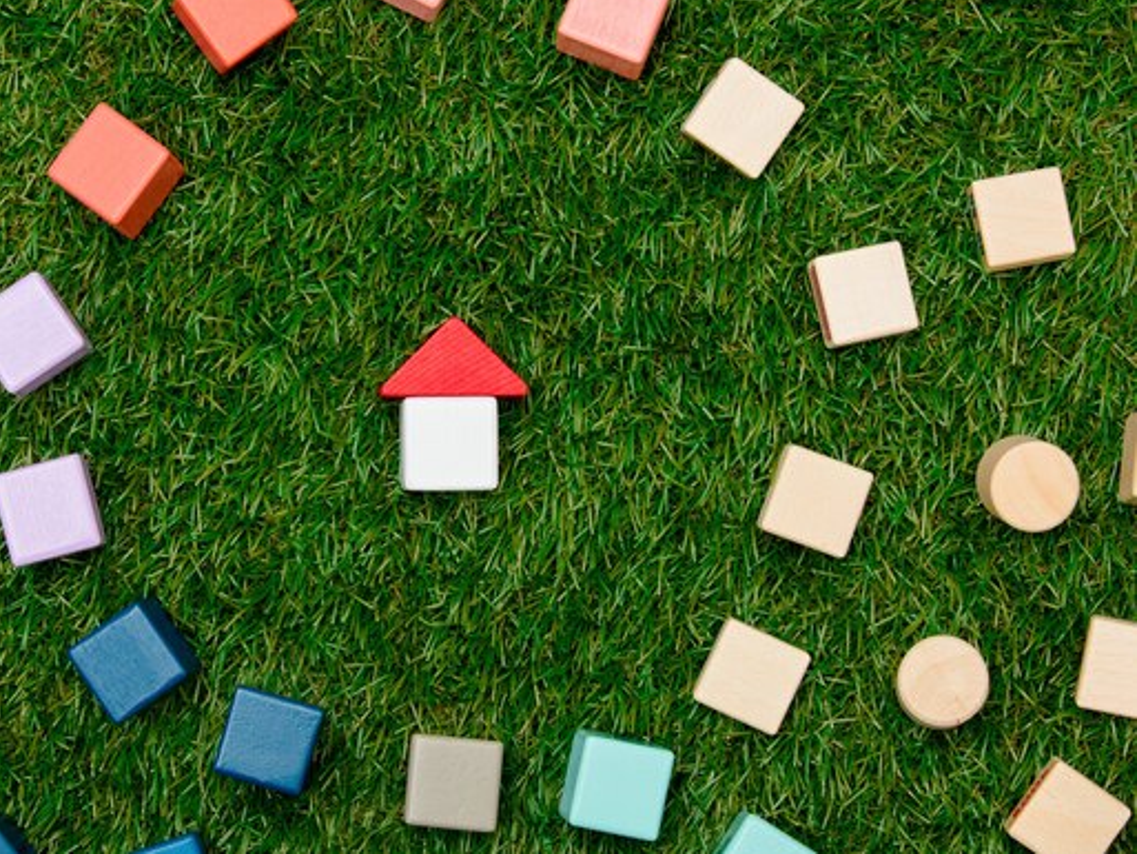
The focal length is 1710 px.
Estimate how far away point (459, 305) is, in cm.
55.9
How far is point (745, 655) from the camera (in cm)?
54.8
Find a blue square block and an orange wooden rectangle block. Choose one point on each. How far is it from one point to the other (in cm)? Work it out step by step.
Blue square block: at (134, 659), depth ≈ 54.0 cm
Orange wooden rectangle block: at (116, 169), depth ≈ 54.8 cm
Gap across the image ≈ 15.6 cm
Depth gap = 54.8 − 54.0 = 0.8 cm
Straight-line distance = √(gap across the image² + depth gap²) = √(15.6² + 0.8²) = 15.6 cm
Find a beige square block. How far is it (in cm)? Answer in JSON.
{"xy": [743, 118], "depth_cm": 55.0}
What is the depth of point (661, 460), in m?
0.56
